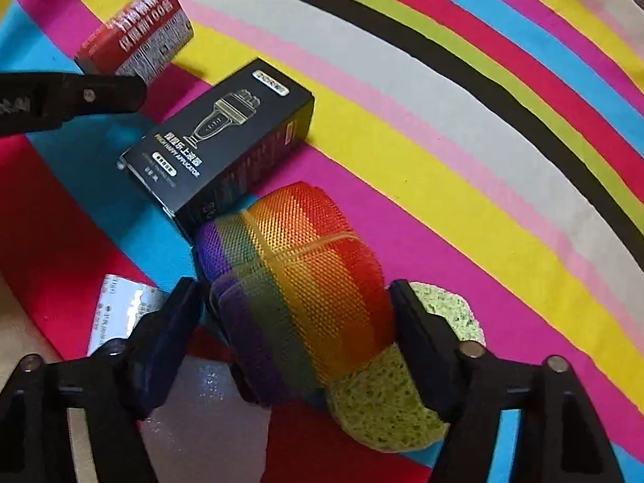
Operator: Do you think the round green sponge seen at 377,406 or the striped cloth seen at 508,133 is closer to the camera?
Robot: The round green sponge.
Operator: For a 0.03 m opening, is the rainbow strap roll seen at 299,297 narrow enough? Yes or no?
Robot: No.
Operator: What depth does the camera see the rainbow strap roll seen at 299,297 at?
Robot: 0.087 m.
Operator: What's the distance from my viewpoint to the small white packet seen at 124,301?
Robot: 0.105 m.
